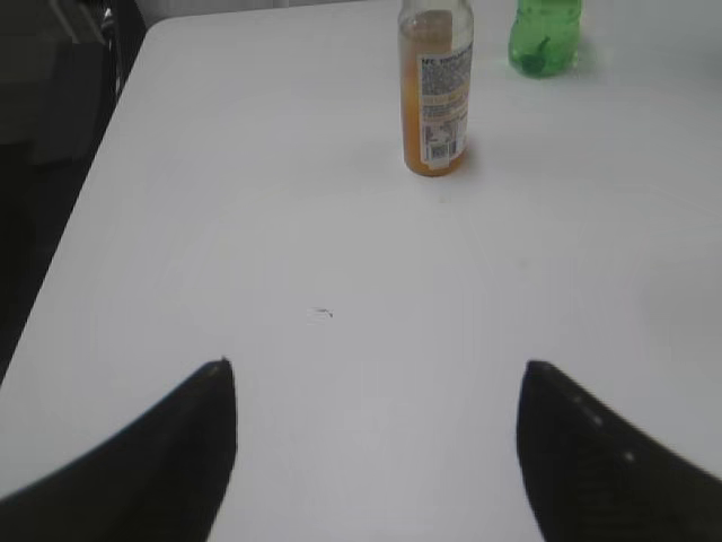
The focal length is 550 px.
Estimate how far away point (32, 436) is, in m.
0.356
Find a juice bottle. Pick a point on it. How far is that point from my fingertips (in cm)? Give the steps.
Where the fingertips would meet: pixel (374, 404), depth ≈ 12.0 cm
Juice bottle: pixel (437, 95), depth ≈ 40.8 cm
Forward = object depth - fingertip depth = 40.8 - 12.0 = 28.8 cm
Right of the fingertips ≈ 5.1 cm
Down from the fingertips ≈ -15.0 cm
Total distance = sqrt(forward^2 + right^2 + down^2) = sqrt(28.8^2 + 5.1^2 + (-15.0)^2) = 32.9 cm
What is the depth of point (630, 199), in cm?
43.5
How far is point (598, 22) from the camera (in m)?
0.584
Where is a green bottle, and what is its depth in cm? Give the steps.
Pixel: (544, 38)
Opposite edges: (510, 35), (579, 40)
Size in the image = sqrt((579 - 510)^2 + (40 - 35)^2) = 69 px
Physical size ≈ 6.2 cm
Distance from the camera = focal length * physical size / size in the image = 550 * 6.2 / 69 = 49.4 cm
